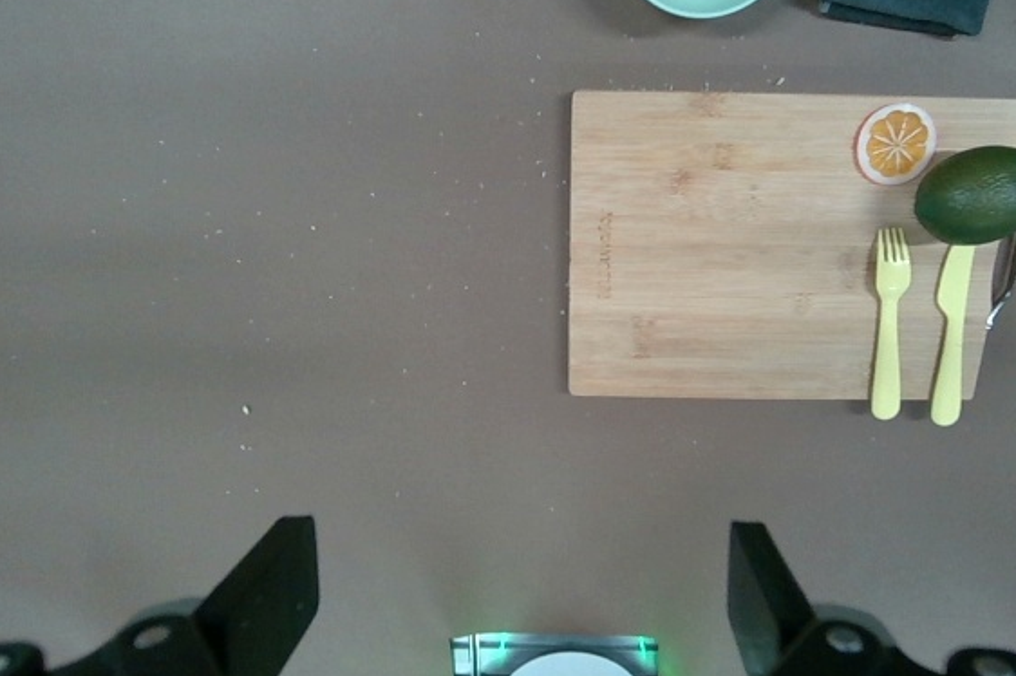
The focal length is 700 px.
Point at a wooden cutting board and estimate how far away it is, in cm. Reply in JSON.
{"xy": [752, 246], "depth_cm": 52.4}
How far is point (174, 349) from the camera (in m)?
0.573
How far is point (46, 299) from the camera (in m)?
0.561
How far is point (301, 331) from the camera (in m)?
0.567
